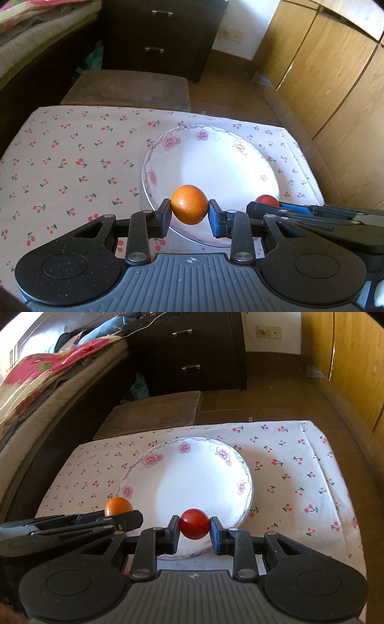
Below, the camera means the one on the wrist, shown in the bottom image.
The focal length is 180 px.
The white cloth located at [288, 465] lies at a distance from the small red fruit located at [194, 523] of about 18.6 cm.
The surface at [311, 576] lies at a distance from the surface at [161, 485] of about 23.8 cm.
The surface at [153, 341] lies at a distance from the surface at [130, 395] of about 30.3 cm.
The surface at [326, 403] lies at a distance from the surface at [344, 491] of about 82.1 cm.
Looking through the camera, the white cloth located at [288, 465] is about 24.2 cm away.
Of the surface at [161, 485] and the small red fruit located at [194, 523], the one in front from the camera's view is the small red fruit located at [194, 523].
